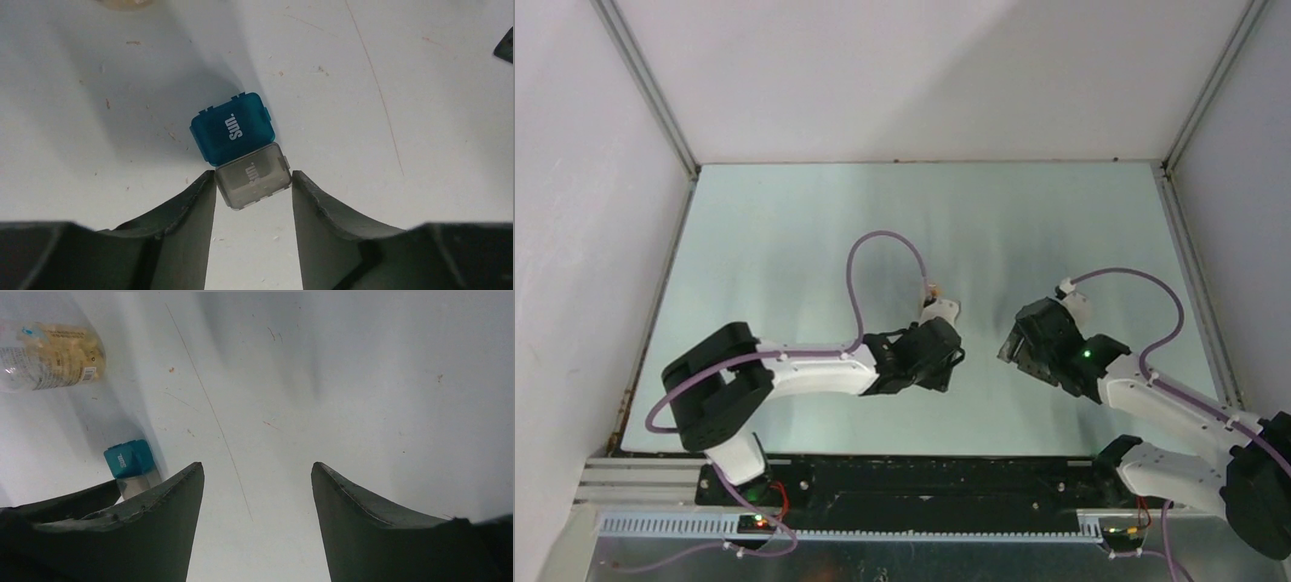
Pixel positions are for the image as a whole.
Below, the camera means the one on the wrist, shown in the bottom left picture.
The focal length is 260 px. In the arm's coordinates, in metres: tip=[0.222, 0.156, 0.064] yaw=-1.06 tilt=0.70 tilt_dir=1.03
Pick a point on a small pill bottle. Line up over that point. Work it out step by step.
Small pill bottle: pixel (51, 355)
Going straight down, the gripper lands at: (285, 442)
Offset right in the picture: about -0.165 m
Offset up in the picture: about 0.062 m
Picture right, in the arm's axes = (cos(yaw), sin(yaw)) = (cos(-1.06), sin(-1.06)) = (0.489, -0.872)
Picture up, in the arm's axes = (-sin(yaw), cos(yaw)) = (0.872, 0.489)
Move = offset right * picture right + offset up * picture up = -0.165 * (0.489, -0.872) + 0.062 * (0.872, 0.489) = (-0.027, 0.174) m
Target = tip + move = (0.222, 0.156) + (-0.027, 0.174) = (0.195, 0.330) m
Distance to move = sqrt((-0.027)^2 + 0.174^2) = 0.176 m
Already lined up (within 0.02 m)? 0.176 >= 0.02, so no
